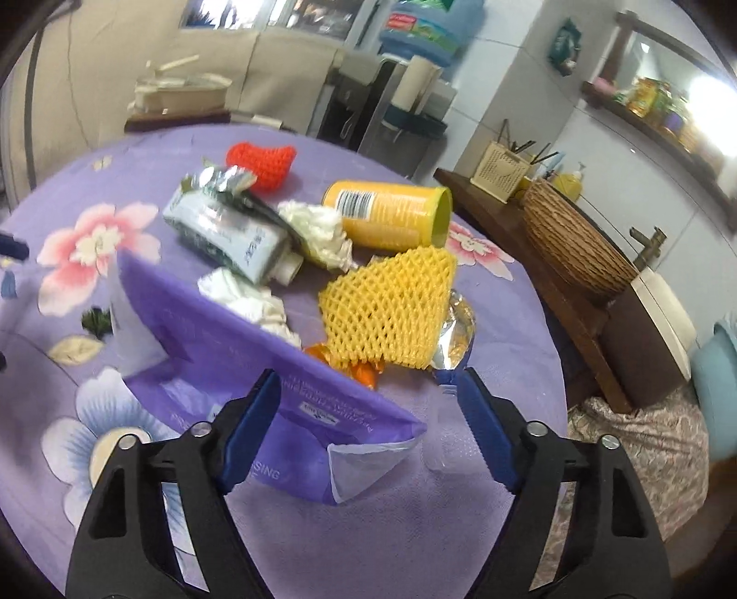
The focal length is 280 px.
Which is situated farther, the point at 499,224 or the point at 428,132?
the point at 428,132

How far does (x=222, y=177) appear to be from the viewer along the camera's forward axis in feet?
0.544

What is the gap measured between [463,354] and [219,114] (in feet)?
2.174

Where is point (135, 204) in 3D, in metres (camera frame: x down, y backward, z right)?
(-0.105, -0.223, -0.259)

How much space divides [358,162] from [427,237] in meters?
0.318

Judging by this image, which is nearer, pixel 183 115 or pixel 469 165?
pixel 183 115

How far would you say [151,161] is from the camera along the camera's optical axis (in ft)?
0.925

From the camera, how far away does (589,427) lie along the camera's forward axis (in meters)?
0.392

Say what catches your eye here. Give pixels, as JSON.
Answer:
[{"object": "wooden shelf", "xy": [654, 125]}]

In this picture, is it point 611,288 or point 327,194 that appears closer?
point 327,194

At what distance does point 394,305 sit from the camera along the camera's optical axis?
0.189 metres

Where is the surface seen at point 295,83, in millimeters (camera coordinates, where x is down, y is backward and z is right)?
(-785, -792, -263)

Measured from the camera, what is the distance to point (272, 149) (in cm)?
27.7

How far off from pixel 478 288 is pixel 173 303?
0.916 feet

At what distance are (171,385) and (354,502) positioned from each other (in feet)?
0.422

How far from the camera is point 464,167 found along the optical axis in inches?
30.53

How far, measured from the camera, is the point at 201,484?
1.89 inches

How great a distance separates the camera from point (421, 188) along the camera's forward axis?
0.746 ft
